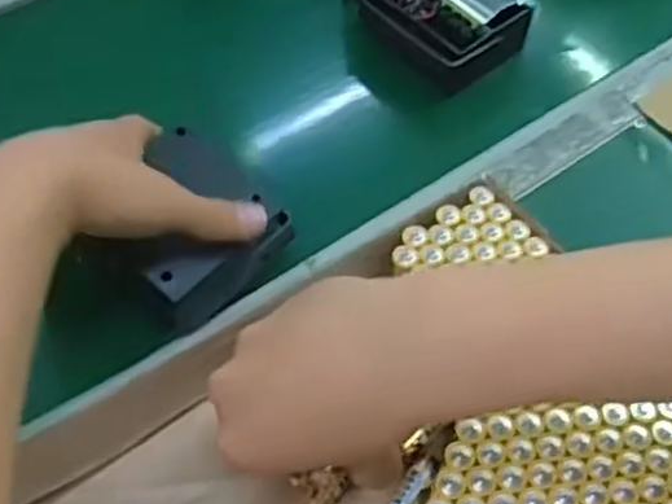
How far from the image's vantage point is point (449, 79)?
594 mm

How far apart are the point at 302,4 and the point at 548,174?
0.925ft

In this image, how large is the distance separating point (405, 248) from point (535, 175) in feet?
0.47

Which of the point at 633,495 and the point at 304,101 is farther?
the point at 304,101

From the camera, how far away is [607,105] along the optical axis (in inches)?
23.06

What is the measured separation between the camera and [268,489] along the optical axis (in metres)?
0.44

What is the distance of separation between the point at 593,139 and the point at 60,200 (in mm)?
353

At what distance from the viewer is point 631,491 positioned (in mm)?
382

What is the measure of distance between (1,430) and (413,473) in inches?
7.74

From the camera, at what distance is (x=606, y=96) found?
1.945ft

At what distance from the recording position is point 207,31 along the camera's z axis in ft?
2.36

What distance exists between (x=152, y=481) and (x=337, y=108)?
41.1 cm

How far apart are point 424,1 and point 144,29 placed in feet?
0.77

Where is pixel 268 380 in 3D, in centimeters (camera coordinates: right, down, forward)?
(-2.6, 5.1, 34.5)

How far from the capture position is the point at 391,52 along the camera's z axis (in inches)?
24.07

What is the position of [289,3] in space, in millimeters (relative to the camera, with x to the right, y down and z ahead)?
(-38, -207, 716)

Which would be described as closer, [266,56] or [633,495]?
[633,495]

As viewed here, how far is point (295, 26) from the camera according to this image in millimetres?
725

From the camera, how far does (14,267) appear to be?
327 millimetres

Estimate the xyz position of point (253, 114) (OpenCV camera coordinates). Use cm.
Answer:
(-7.2, -12.1, 75.9)
